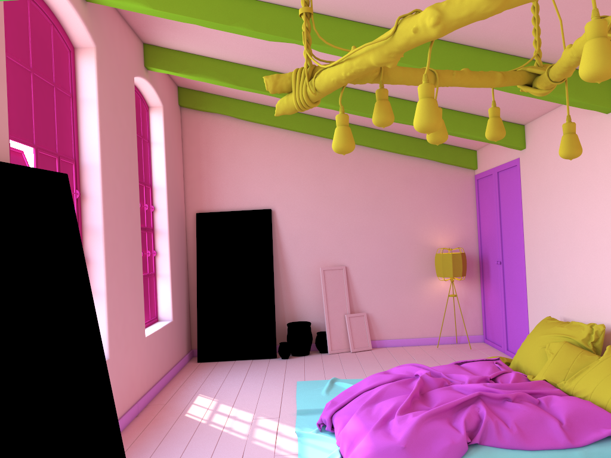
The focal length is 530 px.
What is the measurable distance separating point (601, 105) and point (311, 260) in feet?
15.2

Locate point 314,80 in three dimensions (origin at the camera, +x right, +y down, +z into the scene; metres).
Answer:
(0.04, -0.68, 2.32)

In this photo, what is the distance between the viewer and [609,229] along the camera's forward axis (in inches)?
184

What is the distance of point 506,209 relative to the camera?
7014 millimetres

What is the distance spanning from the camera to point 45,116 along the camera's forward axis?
4218mm

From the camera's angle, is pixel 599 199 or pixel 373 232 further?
pixel 373 232

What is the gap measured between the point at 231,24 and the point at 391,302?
5.01 m

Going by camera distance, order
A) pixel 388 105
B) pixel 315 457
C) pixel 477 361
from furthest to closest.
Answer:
1. pixel 477 361
2. pixel 315 457
3. pixel 388 105

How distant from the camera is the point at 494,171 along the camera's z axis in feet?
24.0

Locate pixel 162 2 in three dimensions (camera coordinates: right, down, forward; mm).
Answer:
(-1206, -1962, 4464)

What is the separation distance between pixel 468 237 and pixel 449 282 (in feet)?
2.50

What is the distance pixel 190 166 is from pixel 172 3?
3.84 m

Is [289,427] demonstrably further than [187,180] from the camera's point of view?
No

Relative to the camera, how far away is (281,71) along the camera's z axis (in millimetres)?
6236

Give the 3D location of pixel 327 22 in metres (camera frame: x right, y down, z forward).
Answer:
(0.18, -1.79, 4.47)

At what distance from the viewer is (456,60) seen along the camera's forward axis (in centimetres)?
447

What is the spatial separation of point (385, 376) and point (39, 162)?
11.2 ft

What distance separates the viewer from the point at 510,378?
15.1ft

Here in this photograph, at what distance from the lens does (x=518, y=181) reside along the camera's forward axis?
21.4 ft

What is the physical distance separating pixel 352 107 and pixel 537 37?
365 cm

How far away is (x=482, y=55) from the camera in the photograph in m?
4.48

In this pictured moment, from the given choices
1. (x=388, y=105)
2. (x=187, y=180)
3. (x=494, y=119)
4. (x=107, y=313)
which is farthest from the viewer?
(x=187, y=180)

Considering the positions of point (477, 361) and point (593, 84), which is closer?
point (593, 84)
